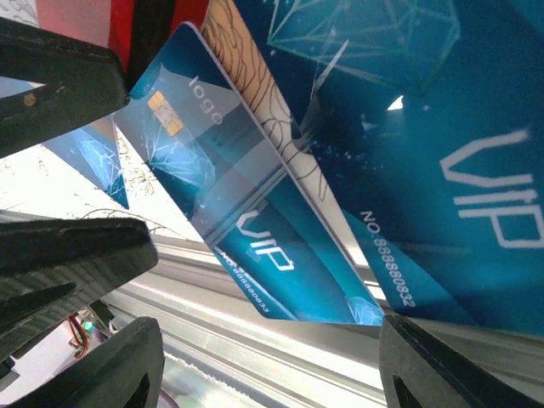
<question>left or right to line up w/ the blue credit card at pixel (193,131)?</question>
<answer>Left.</answer>
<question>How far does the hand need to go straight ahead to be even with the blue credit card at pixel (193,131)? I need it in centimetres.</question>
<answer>About 2.0 cm.</answer>
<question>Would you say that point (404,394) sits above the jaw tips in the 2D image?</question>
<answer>No.</answer>
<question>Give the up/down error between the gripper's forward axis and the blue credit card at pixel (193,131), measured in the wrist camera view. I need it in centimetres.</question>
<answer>Up: 4.9 cm.</answer>
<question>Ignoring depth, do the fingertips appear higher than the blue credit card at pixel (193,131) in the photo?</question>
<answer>No.</answer>
